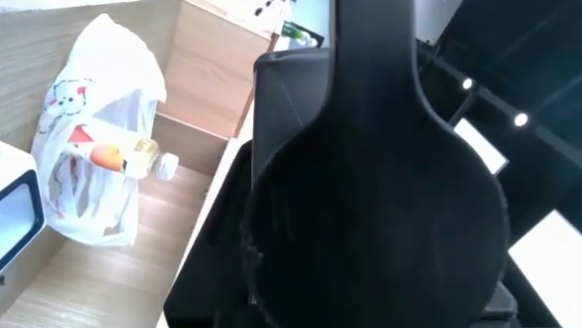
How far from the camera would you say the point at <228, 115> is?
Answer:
Approx. 956 millimetres
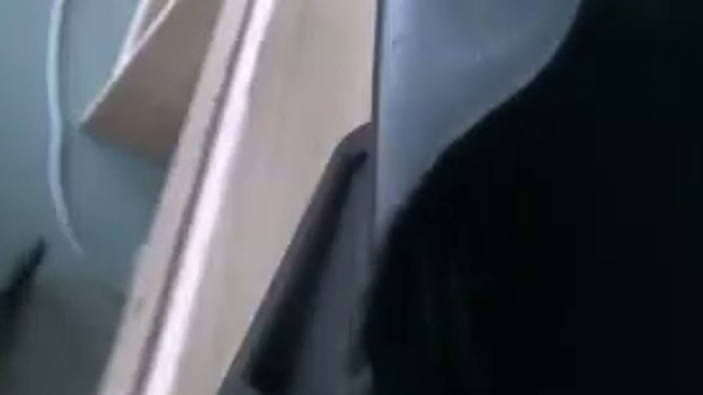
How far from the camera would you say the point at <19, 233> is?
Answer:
Approx. 1058 millimetres
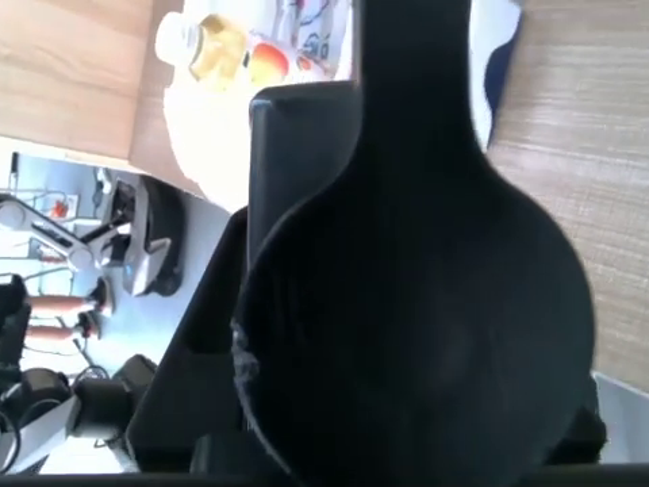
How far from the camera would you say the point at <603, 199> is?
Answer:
Approx. 294 millimetres
